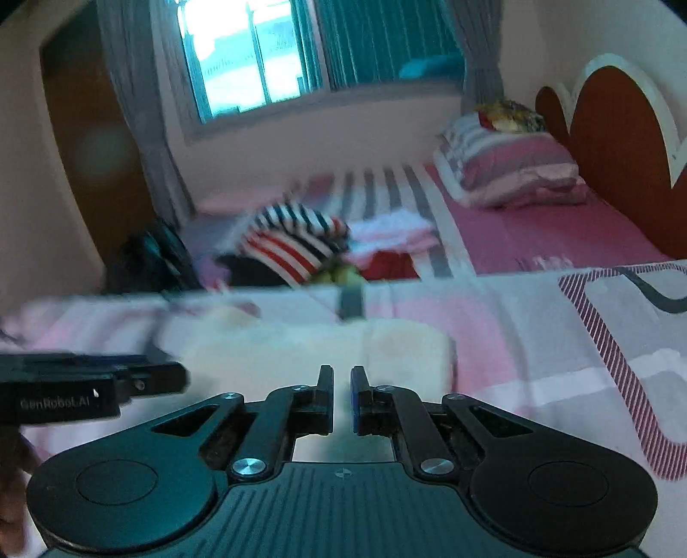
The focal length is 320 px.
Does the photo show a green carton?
No
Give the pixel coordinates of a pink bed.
column 536, row 232
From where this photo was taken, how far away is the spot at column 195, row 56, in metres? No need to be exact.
~1.4 meters
